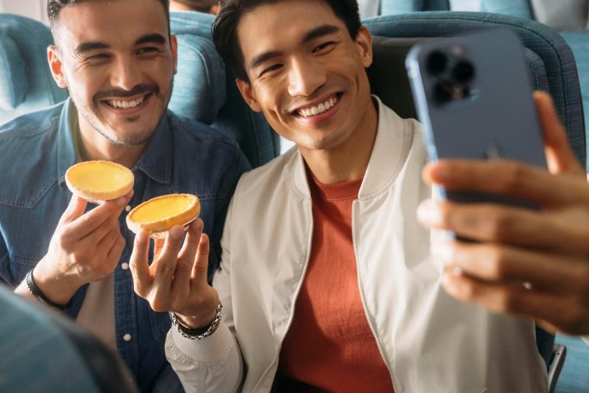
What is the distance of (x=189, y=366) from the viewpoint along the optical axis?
1.26 metres

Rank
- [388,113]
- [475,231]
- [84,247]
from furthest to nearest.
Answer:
[388,113] > [84,247] > [475,231]

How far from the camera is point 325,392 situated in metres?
1.30

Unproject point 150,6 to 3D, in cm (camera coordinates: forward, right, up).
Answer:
(142, -32, 42)

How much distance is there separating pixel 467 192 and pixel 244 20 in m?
0.87

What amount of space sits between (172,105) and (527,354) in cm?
107

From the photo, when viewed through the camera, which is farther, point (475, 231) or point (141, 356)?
point (141, 356)

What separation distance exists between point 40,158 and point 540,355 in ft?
3.85

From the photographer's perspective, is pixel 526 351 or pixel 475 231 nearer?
pixel 475 231

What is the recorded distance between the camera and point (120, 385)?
44 centimetres

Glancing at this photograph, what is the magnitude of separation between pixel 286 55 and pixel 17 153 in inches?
28.5

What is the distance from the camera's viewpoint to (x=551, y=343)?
127cm

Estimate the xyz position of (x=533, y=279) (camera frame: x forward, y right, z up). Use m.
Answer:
(0.54, 0.19, -0.07)

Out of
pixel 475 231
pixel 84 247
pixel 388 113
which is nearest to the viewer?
pixel 475 231

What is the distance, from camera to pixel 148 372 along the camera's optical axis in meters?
1.50

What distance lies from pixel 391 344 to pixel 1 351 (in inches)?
34.3

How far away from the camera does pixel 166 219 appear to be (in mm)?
1107

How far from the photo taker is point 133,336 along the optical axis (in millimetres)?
1457

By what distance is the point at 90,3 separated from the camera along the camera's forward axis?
1.38 meters

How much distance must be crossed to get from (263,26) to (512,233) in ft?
2.90

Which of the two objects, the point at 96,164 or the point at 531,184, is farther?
the point at 96,164

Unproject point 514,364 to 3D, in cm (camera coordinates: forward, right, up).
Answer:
(117, 39, -30)

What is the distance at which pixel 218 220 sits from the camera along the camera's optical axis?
1.51 metres
